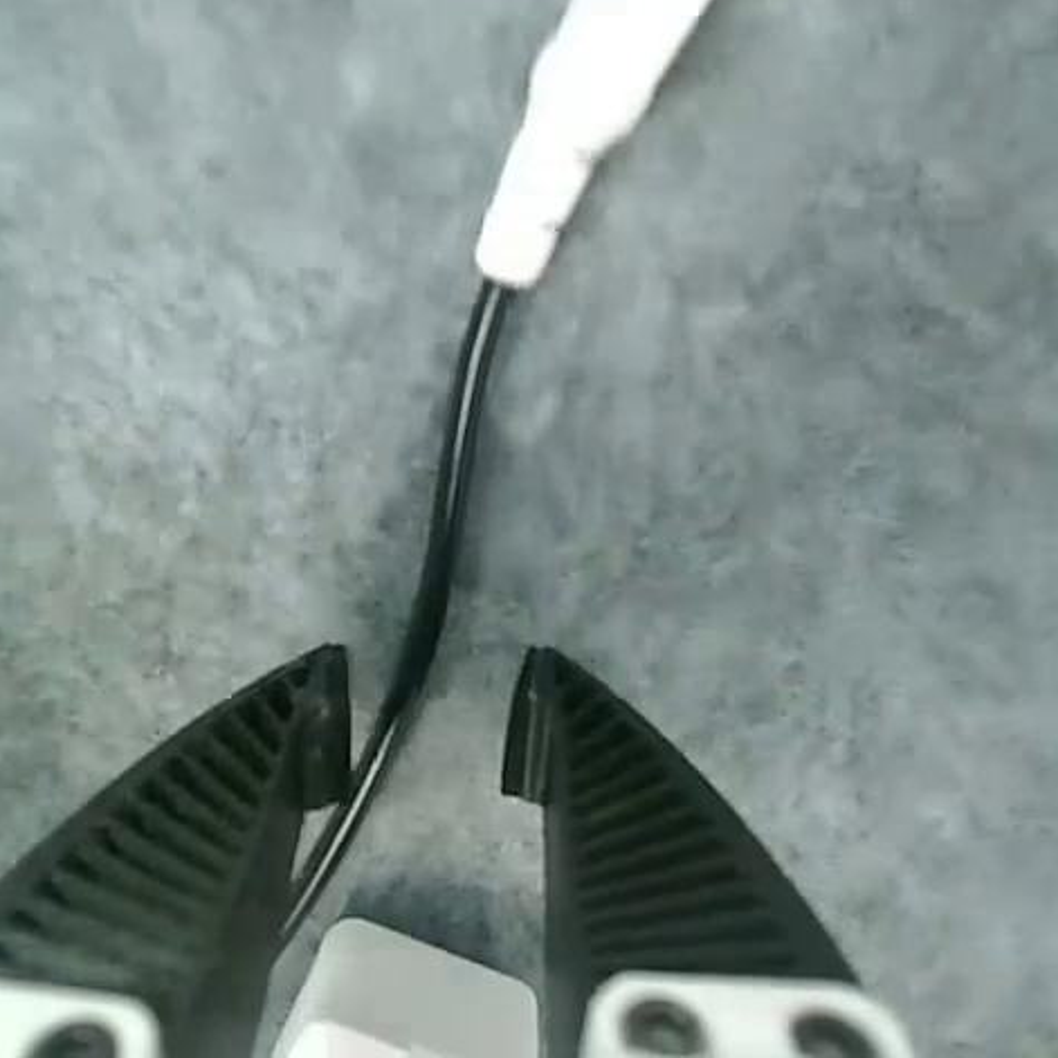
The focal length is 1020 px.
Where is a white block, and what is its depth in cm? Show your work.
Pixel: (378, 996)
Edges: (304, 987), (529, 987)
Apparent size = 529 − 304 = 225 px
Physical size ≈ 3.0 cm
Depth = focal length × physical size / apparent size = 1020 × 3.0 / 225 = 13.6 cm
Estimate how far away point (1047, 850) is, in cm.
13.1
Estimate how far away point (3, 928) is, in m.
0.083
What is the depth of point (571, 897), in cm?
8.9
